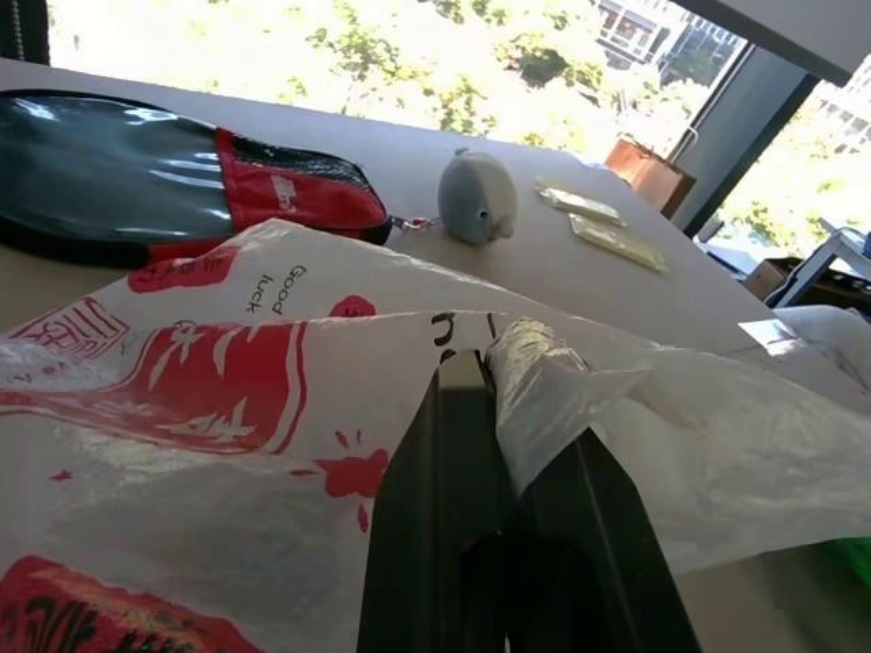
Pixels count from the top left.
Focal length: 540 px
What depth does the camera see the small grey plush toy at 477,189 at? 46.5 cm
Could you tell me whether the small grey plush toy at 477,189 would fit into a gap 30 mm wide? Nope
